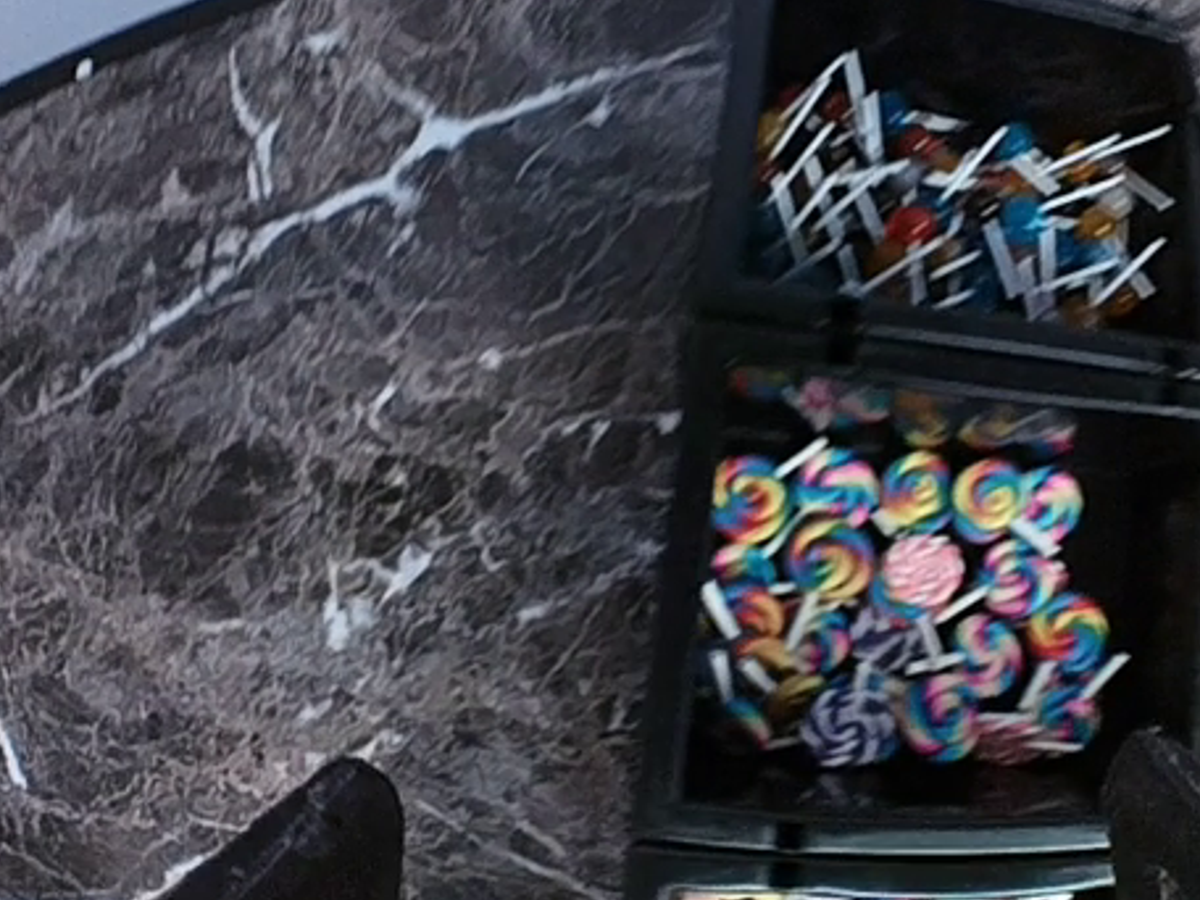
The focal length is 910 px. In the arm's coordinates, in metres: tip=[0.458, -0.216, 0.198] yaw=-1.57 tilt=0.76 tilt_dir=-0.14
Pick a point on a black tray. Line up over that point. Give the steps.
Black tray: at (1146, 551)
Where the gripper would land: (699, 729)
Error right in the image: about 0.149 m
Error up in the image: about 0.040 m
Image right, in the arm's axes = (cos(yaw), sin(yaw)) = (cos(-1.57), sin(-1.57)) = (0.001, -1.000)
Image up, in the arm's axes = (-sin(yaw), cos(yaw)) = (1.000, 0.001)
Move = error right * image right + error up * image up = 0.149 * (0.001, -1.000) + 0.040 * (1.000, 0.001) = (0.040, -0.149) m
Target = tip + move = (0.458, -0.216) + (0.040, -0.149) = (0.498, -0.365) m
Length of the move = sqrt(0.040^2 + (-0.149)^2) = 0.154 m
Lined up to begin with (within 0.02 m)? 0.154 >= 0.02, so no
